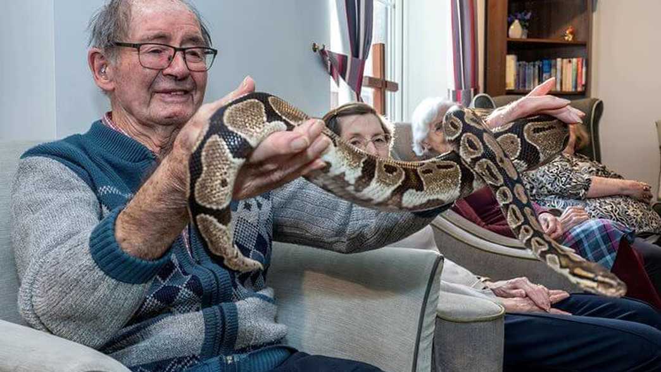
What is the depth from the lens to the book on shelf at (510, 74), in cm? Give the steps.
Edge pixels: (511, 54), (511, 89)
True size across the line of sight ≈ 32.1 cm
Apparent size = 89 − 54 = 35 px
Focal length ≈ 700 px
Distance from the camera = focal length × true size ÷ apparent size = 700 × 32.1 ÷ 35 = 642.0 cm
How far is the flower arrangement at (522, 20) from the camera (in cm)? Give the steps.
Edge pixels: (507, 19), (531, 19)
True size across the line of sight ≈ 21.9 cm
Apparent size = 531 − 507 = 24 px
Distance from the camera = focal length × true size ÷ apparent size = 700 × 21.9 ÷ 24 = 638.7 cm
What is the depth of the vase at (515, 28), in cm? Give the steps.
Edge pixels: (515, 19), (515, 38)
True size across the line of sight ≈ 17.6 cm
Apparent size = 38 − 19 = 19 px
Distance from the camera = focal length × true size ÷ apparent size = 700 × 17.6 ÷ 19 = 648.4 cm
